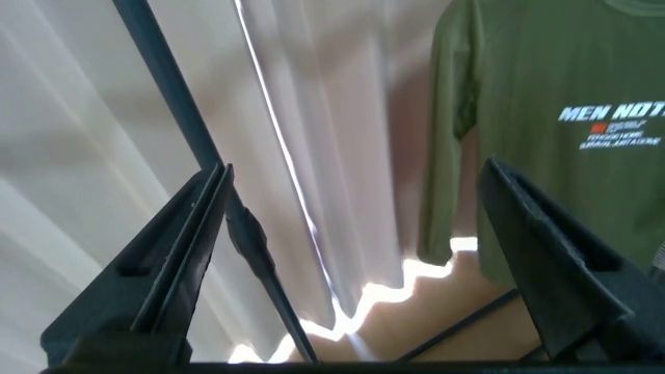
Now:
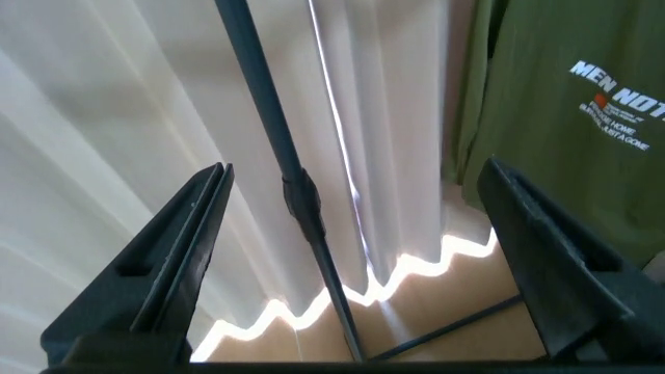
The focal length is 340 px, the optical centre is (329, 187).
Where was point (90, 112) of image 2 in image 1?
[25, 163]
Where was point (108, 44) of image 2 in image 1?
[43, 94]
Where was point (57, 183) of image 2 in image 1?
out of view
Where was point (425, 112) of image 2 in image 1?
[372, 144]
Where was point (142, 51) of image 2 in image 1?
[82, 100]
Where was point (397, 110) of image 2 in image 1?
[345, 144]
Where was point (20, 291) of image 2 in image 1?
out of view
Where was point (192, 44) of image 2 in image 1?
[135, 91]
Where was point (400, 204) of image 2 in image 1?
[358, 233]
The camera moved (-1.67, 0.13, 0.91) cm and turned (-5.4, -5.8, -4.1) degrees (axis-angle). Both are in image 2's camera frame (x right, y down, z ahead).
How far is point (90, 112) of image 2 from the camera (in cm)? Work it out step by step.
Same point in image 1: (25, 163)
Lens distortion: small
Without the rotation = (25, 163) rotated by (5.4, 5.8, 4.1) degrees = (82, 114)
Disparity in x = 82 - 90 = -8 px, too small to triangulate
Depth by eye ≈ 38.8 cm
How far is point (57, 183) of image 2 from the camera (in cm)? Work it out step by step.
Same point in image 1: out of view, so can't triangulate
Depth by eye ≈ 43.1 cm
